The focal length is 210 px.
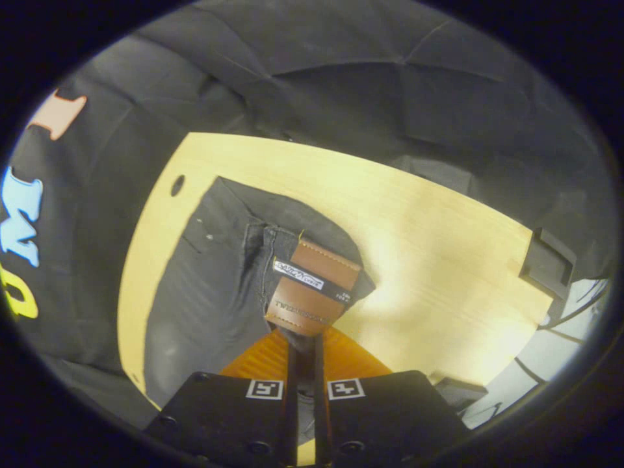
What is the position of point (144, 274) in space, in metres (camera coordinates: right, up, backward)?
(-0.338, -0.091, -0.315)

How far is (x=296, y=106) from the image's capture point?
517mm

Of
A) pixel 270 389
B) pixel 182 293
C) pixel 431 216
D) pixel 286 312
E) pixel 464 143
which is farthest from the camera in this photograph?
pixel 464 143

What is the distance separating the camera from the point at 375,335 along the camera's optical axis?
0.165 meters

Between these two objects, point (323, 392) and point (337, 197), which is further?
point (337, 197)

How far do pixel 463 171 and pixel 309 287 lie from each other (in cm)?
76.2

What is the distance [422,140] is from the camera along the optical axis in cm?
53.3

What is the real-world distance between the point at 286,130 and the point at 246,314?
718 mm

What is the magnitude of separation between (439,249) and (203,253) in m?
0.283

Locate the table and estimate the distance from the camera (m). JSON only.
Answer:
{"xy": [442, 260], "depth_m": 0.164}

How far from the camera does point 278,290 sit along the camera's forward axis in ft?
0.425

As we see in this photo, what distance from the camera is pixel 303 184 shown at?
0.771ft

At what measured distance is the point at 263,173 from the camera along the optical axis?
0.263 m

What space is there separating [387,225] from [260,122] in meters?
0.742

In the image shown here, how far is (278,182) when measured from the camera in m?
0.249

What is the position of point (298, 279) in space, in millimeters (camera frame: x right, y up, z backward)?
(-9, -34, -134)

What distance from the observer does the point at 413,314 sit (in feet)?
0.524

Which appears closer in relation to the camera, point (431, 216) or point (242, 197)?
point (431, 216)
